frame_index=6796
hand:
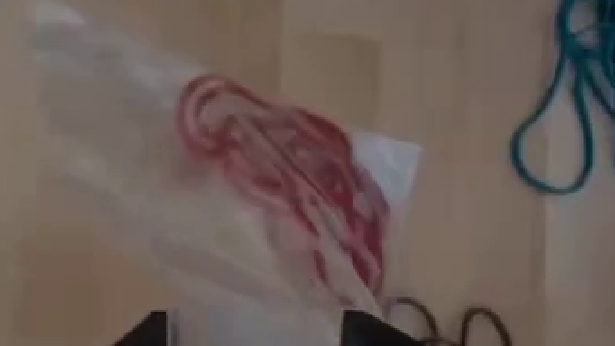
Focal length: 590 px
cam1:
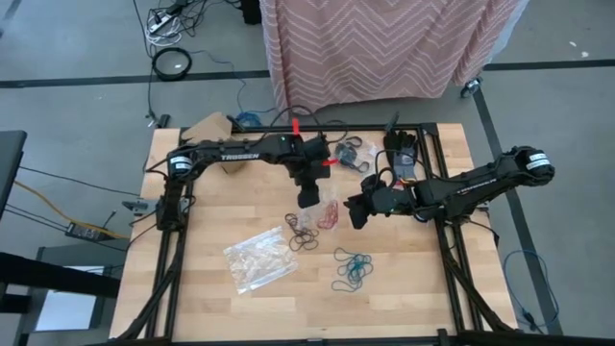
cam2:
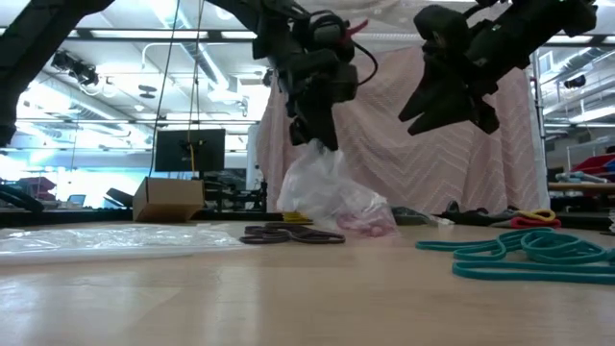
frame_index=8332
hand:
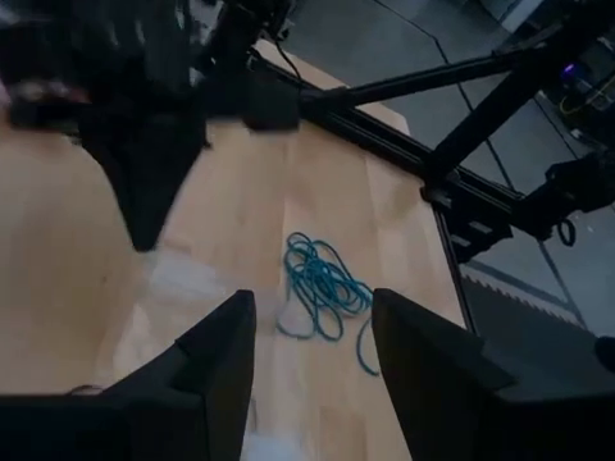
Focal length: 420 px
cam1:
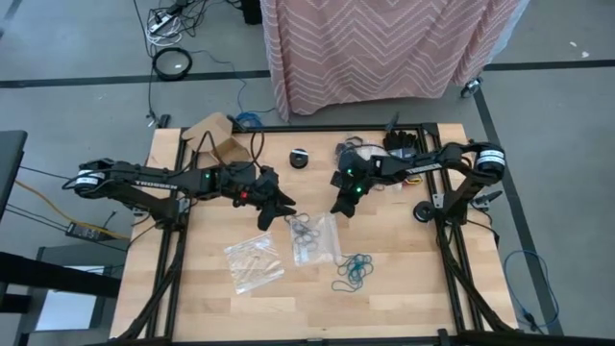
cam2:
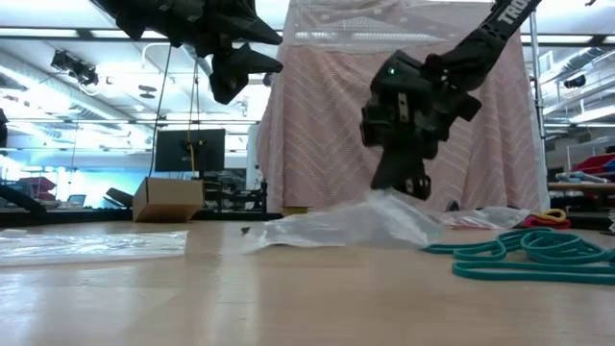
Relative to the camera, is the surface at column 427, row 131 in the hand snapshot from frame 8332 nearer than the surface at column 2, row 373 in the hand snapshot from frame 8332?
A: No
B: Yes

A

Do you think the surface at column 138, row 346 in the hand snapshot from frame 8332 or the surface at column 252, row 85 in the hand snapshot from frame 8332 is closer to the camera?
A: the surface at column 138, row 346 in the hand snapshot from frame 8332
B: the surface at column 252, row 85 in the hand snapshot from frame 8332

B

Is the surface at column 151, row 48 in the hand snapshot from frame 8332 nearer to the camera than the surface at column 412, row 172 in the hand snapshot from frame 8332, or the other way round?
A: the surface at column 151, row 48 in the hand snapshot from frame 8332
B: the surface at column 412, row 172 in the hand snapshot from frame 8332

A

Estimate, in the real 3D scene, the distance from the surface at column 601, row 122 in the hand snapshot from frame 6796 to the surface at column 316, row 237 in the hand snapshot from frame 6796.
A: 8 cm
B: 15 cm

B

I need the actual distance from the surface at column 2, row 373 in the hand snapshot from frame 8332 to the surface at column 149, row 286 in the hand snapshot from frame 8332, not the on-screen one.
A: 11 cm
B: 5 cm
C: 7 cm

A

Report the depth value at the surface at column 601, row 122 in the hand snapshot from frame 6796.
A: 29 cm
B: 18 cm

A

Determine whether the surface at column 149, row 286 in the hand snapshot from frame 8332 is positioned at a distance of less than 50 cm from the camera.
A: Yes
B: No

A

